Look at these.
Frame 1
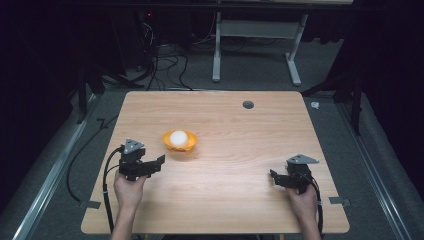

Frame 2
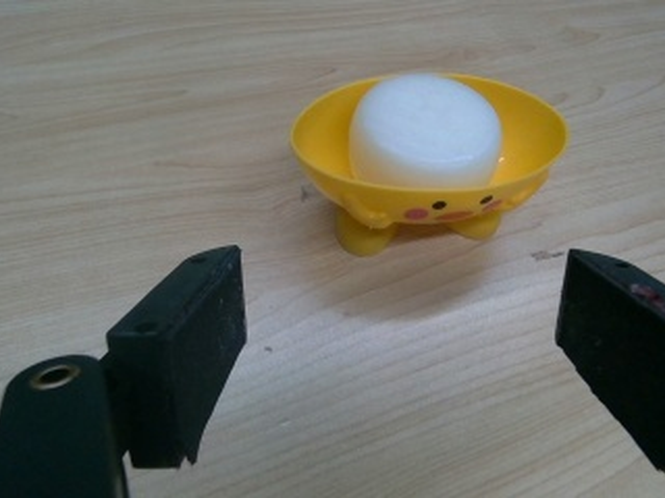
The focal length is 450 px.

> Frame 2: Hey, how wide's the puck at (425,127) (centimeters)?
about 6.3 cm
